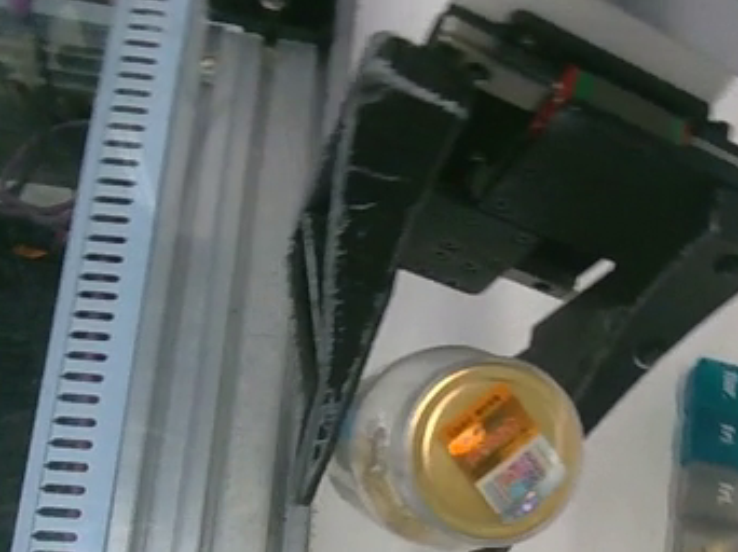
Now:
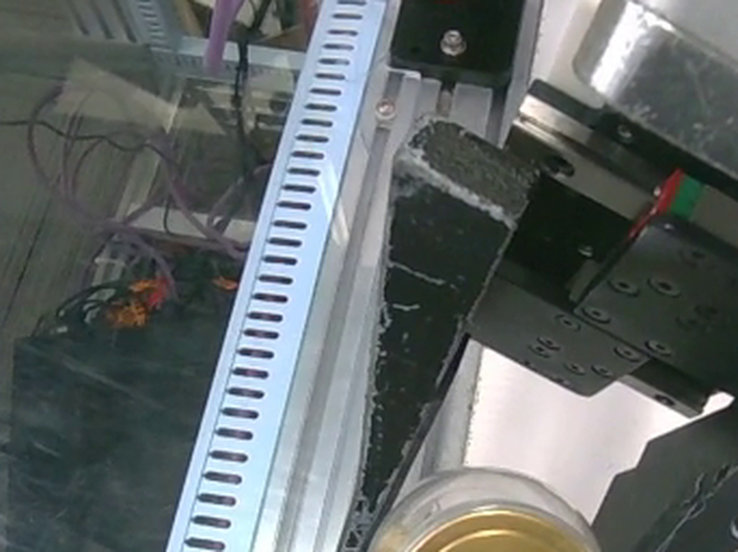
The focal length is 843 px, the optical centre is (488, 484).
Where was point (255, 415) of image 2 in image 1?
[100, 378]
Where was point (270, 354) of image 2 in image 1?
[110, 316]
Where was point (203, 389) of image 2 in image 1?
[39, 354]
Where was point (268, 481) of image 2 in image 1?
[121, 445]
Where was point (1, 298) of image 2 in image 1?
out of view
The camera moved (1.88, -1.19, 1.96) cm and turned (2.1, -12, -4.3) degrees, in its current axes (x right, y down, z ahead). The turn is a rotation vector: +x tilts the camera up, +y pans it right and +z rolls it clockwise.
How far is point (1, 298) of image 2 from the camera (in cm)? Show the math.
Match in image 1: out of view, so can't triangulate
Depth: about 42.2 cm
